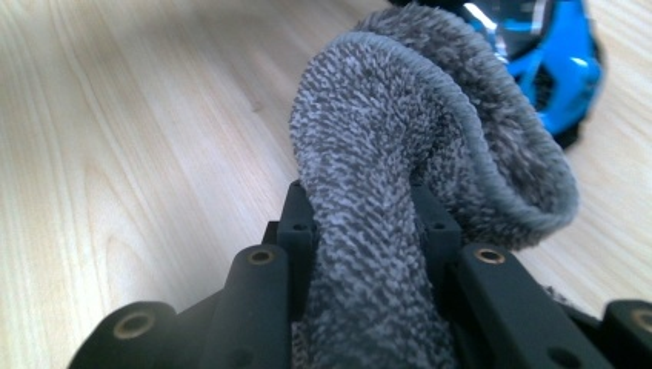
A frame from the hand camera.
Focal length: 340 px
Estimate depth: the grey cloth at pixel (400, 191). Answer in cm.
about 7.8cm
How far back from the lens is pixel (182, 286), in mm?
about 125mm
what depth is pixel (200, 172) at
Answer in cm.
about 14.4cm
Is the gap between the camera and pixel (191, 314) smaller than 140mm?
yes
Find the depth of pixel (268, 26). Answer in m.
about 0.174m
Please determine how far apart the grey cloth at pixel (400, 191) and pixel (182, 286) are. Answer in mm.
about 93mm
